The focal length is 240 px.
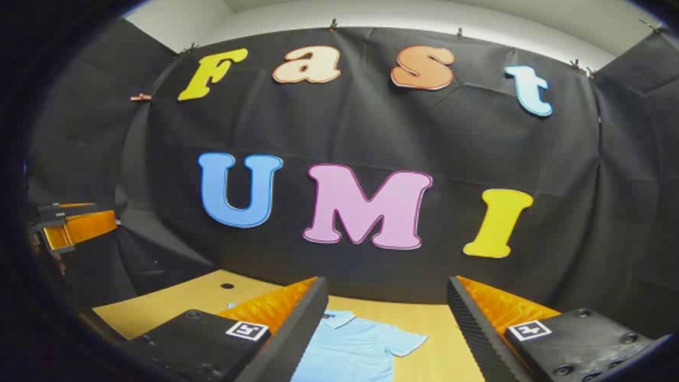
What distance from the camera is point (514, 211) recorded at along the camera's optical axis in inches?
22.56

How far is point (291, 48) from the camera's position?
649mm

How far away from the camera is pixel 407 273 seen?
700mm

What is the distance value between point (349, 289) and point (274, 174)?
19.96 inches

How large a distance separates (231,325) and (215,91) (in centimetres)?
91.5

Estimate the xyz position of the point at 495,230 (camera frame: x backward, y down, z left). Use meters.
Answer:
(-0.600, 0.141, -0.481)

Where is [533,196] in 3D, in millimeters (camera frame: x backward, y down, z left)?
(-547, 16, -608)

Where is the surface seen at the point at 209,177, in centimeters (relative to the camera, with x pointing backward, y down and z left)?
(-73.9, -5.9, 48.4)

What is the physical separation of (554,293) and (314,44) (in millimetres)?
1468

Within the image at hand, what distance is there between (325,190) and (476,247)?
1.693 feet

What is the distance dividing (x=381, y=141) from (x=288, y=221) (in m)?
0.401

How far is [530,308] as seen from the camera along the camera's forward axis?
2.62 inches

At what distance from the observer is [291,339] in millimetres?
77

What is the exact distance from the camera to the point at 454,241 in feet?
2.118

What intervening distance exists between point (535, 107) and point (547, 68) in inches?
9.37

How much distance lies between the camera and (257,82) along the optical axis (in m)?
0.676

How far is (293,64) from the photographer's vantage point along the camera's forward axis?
0.654 metres

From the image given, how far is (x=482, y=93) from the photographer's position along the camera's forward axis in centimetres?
53.9
